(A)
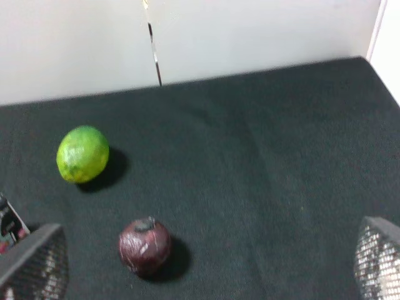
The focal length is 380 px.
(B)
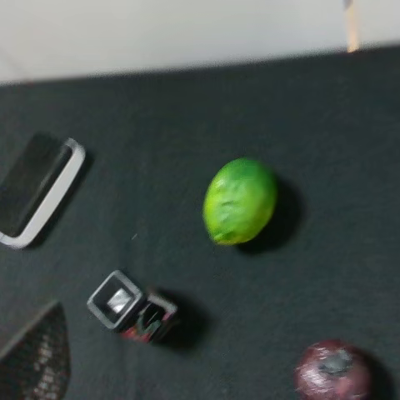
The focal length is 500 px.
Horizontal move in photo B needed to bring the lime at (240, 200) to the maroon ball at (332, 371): right.
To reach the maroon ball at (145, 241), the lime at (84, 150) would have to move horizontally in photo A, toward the right.
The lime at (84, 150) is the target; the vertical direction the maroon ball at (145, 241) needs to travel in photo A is up.
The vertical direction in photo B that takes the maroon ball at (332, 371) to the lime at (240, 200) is up.
